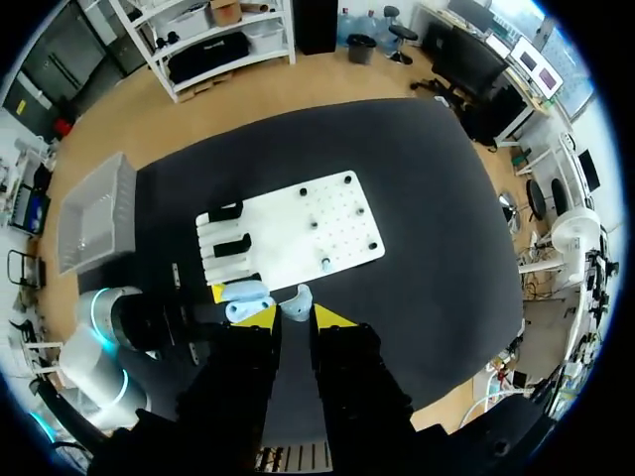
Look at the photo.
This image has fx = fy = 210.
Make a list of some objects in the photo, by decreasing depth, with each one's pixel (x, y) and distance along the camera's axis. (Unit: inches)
white metal shelf: [251, 59]; 52.1 in
white pegboard: [304, 232]; 13.2 in

